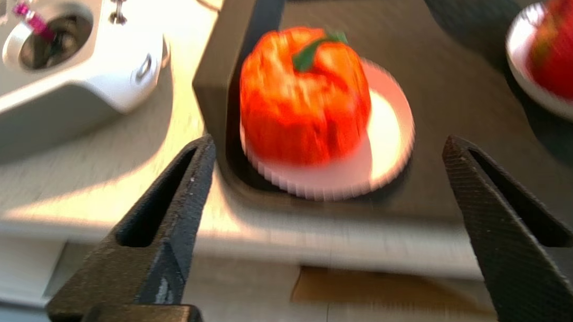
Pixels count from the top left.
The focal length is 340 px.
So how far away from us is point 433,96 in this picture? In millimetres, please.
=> approximately 229 millimetres
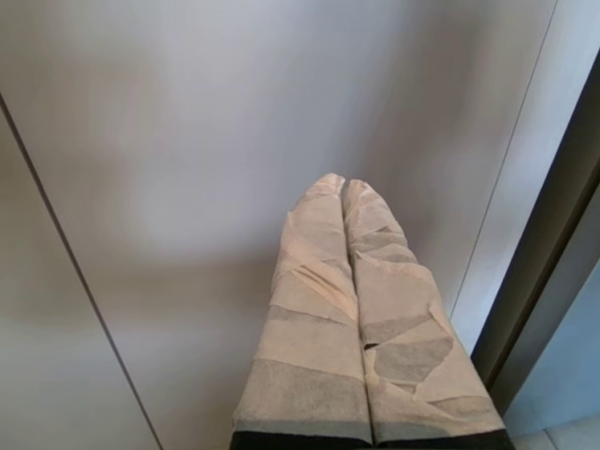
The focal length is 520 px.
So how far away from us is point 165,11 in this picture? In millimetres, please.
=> approximately 366 millimetres
